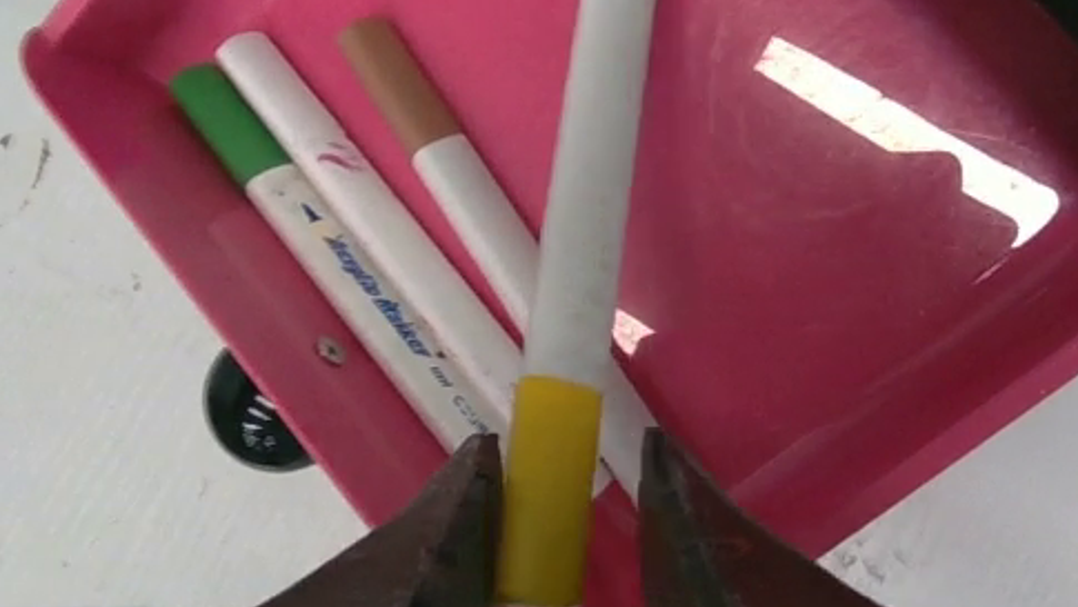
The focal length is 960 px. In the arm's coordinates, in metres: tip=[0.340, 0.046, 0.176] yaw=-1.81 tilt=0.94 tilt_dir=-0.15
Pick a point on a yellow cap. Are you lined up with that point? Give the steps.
Yellow cap: pixel (554, 405)
Where the gripper would land if lowered vertically: (571, 452)
Gap right in the picture ≈ -0.001 m
Gap up in the picture ≈ 0.008 m
Picture right, in the arm's axes = (cos(yaw), sin(yaw)) = (cos(-1.81), sin(-1.81)) = (-0.237, -0.972)
Picture up, in the arm's axes = (-sin(yaw), cos(yaw)) = (0.972, -0.237)
Move = gap right × picture right + gap up × picture up = -0.001 × (-0.237, -0.972) + 0.008 × (0.972, -0.237) = (0.008, -0.001) m
New position = tip + move = (0.340, 0.046) + (0.008, -0.001) = (0.348, 0.045) m
Length of the move = √(0.008² + (-0.001)²) = 0.008 m
Lined up (within 0.02 m)? 0.008 < 0.02, so yes
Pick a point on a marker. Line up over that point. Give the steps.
Marker: pixel (594, 161)
Where the gripper would land if lowered vertically: (571, 452)
Gap right in the picture ≈ 0.003 m
Gap up in the picture ≈ 0.046 m
Picture right, in the arm's axes = (cos(yaw), sin(yaw)) = (cos(-1.81), sin(-1.81)) = (-0.237, -0.972)
Picture up, in the arm's axes = (-sin(yaw), cos(yaw)) = (0.972, -0.237)
Move = gap right × picture right + gap up × picture up = 0.003 × (-0.237, -0.972) + 0.046 × (0.972, -0.237) = (0.044, -0.014) m
New position = tip + move = (0.340, 0.046) + (0.044, -0.014) = (0.384, 0.032) m
Length of the move = √(0.044² + (-0.014)²) = 0.046 m
Already lined up (within 0.02 m)? 0.046 ≥ 0.02, so no
